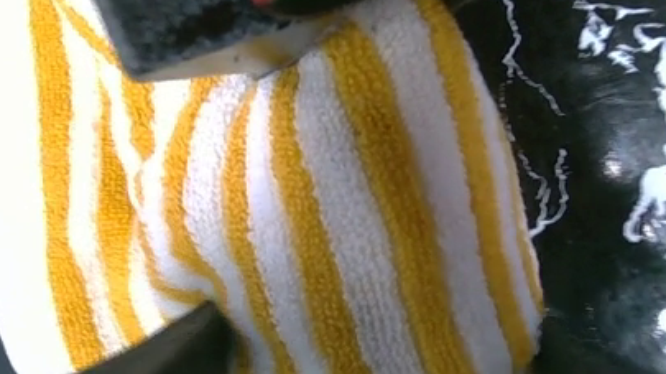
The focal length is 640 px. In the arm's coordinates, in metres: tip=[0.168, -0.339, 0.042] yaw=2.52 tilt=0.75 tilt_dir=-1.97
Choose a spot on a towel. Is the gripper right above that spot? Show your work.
Towel: at (331, 198)
Going straight down, the gripper lands at: (379, 324)
Gap right in the image ~ -0.001 m
Gap up in the image ~ 0.032 m
Image right, in the arm's axes = (cos(yaw), sin(yaw)) = (cos(2.52), sin(2.52)) = (-0.813, 0.582)
Image up, in the arm's axes = (-sin(yaw), cos(yaw)) = (-0.582, -0.813)
Move = gap right * image right + gap up * image up = -0.001 * (-0.813, 0.582) + 0.032 * (-0.582, -0.813) = (-0.018, -0.027) m
New position = tip + move = (0.168, -0.339) + (-0.018, -0.027) = (0.150, -0.366) m
Length of the move = sqrt((-0.018)**2 + (-0.027)**2) = 0.032 m
Lined up (within 0.02 m)? 0.032 >= 0.02, so no
